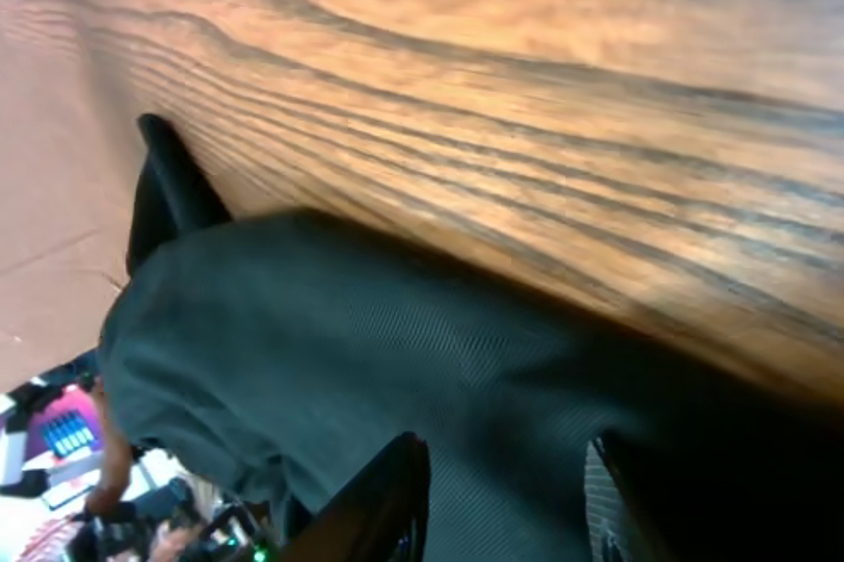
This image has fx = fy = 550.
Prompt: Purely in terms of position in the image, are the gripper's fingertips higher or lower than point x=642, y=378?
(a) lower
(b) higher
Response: a

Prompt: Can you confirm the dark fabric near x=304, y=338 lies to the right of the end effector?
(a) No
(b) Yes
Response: a

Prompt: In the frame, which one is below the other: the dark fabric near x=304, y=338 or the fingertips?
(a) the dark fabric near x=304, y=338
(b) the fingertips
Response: b

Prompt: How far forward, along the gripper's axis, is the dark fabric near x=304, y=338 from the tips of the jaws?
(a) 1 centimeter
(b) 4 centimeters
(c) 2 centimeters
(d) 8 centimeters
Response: b

